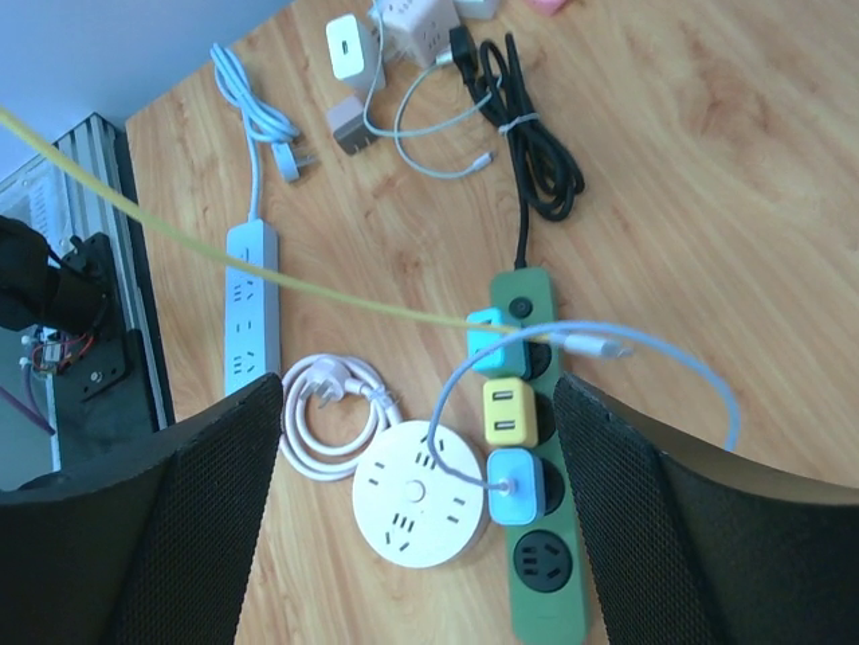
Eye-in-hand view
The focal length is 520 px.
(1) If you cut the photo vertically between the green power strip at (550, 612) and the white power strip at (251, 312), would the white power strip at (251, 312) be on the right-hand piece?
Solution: no
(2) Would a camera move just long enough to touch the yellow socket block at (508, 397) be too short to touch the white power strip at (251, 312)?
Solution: yes
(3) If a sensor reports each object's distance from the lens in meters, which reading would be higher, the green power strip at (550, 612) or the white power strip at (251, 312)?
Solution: the white power strip
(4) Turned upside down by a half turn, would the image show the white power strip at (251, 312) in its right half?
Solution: yes
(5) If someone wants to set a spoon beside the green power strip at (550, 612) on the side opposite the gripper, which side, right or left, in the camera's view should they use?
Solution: right
